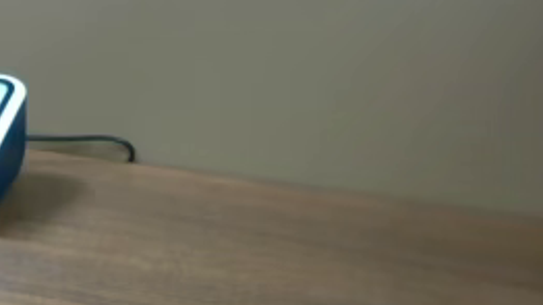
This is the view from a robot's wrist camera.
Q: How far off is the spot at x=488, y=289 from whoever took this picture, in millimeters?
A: 510 millimeters
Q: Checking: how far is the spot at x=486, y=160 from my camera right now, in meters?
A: 0.631 meters
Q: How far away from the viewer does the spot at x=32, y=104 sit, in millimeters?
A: 615 millimeters
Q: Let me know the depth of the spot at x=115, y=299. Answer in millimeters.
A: 424 millimeters
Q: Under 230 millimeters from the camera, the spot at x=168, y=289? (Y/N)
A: N
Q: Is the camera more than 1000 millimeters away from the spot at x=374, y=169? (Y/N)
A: N
